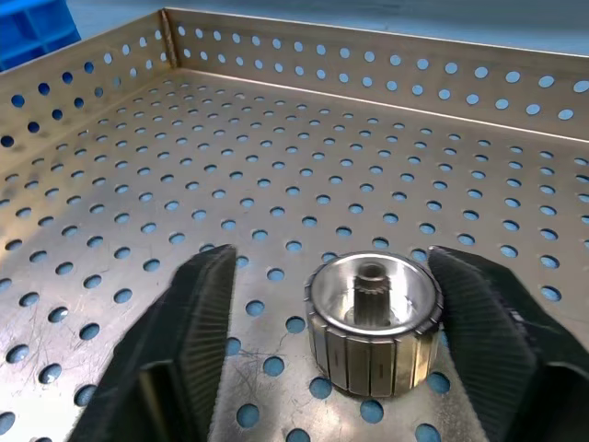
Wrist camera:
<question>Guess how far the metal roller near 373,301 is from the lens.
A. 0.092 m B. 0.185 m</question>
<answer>A</answer>
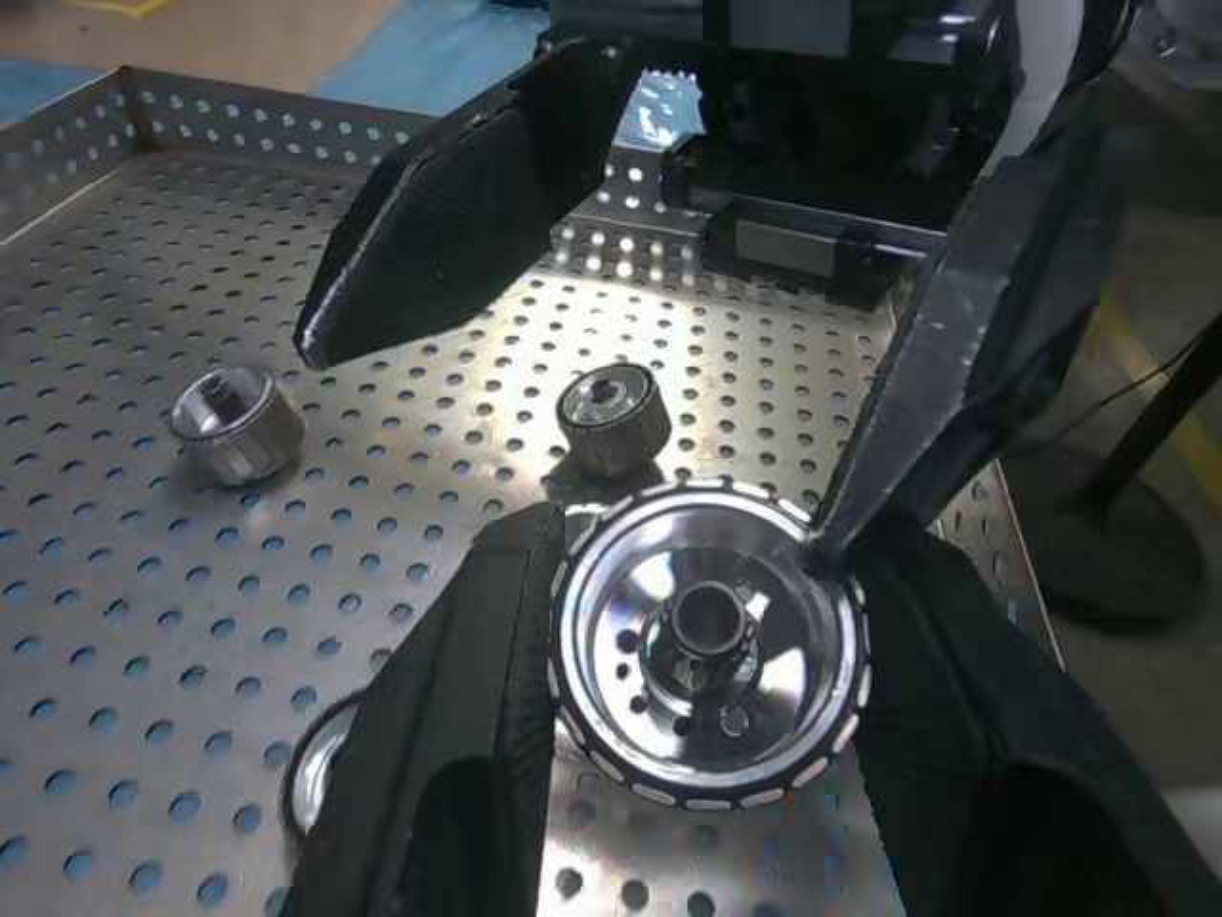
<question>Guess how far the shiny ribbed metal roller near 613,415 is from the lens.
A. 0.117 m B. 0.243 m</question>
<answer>B</answer>
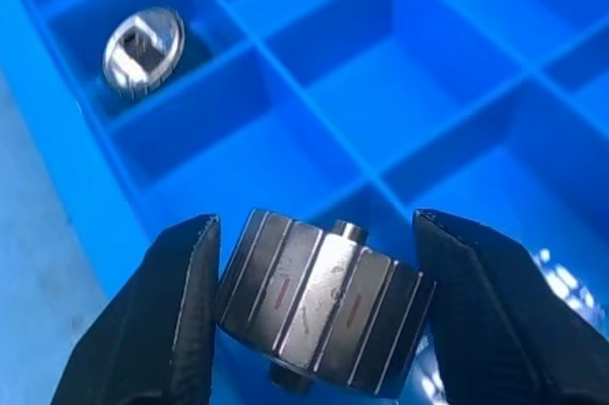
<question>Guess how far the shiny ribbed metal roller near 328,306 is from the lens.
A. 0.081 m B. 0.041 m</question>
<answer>A</answer>
